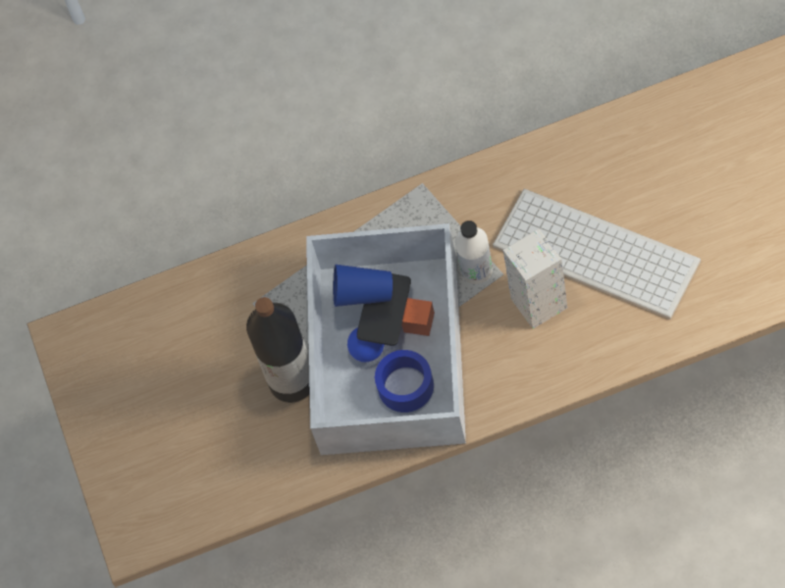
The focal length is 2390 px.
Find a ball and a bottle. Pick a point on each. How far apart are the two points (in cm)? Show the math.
Ball: at (363, 348), depth ≈ 428.1 cm
Bottle: at (473, 253), depth ≈ 427.6 cm
Gap in the image plane ≈ 26.0 cm
Depth gap = 428.1 - 427.6 = 0.5 cm
Straight-line distance = √(gap in the image plane² + depth gap²) = √(26.0² + 0.5²) = 26.0 cm
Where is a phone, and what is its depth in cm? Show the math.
Pixel: (385, 315)
Edge pixels: (364, 303), (403, 312)
Apparent span = √((403 - 364)² + (312 - 303)²) = 40 px
Real span ≈ 7.3 cm
Depth = focal length · real span / apparent span = 2390 · 7.3 / 40 = 436.2 cm
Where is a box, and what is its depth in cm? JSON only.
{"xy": [536, 278], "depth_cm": 417.2}
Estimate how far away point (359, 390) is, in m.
4.309
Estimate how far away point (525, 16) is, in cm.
536.0
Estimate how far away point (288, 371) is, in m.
4.205
